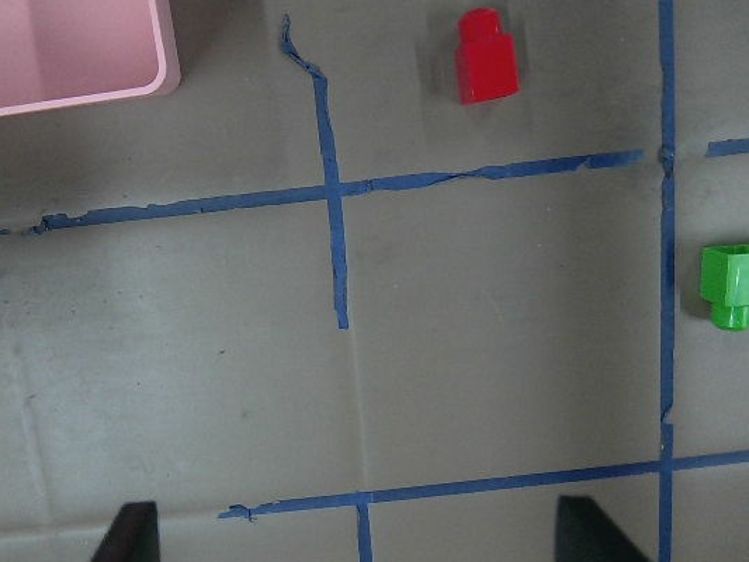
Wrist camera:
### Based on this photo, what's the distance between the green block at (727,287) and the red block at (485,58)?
Just about 23.1 centimeters.

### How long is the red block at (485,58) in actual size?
Maybe 6.0 centimeters.

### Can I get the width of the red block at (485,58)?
Somewhere near 3.7 centimeters.

